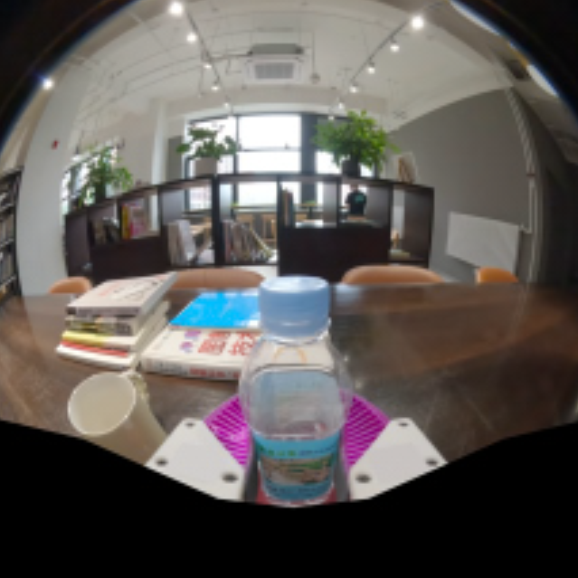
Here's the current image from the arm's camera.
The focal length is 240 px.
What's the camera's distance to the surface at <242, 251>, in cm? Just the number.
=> 151.9
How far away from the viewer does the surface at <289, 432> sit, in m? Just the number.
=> 0.090
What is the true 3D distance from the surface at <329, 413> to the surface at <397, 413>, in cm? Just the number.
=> 20.5
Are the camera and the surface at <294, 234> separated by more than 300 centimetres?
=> No
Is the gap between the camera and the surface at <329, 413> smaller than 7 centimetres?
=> No
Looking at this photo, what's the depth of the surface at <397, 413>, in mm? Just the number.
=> 233
